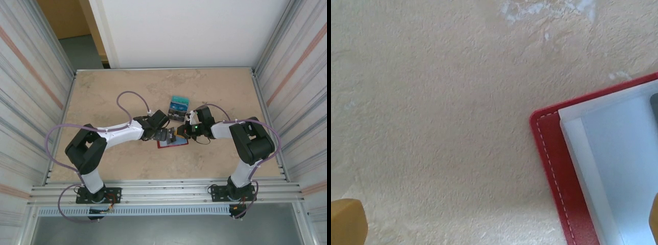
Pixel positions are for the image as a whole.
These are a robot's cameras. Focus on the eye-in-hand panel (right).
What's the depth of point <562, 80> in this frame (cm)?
Approx. 12.6 centimeters

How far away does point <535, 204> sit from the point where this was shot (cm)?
Approx. 13.1 centimeters

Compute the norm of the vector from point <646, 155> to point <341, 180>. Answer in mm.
Approx. 137 millimeters

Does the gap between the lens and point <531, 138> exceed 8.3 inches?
No

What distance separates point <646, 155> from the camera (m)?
Approx. 0.117 meters

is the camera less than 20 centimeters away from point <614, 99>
Yes

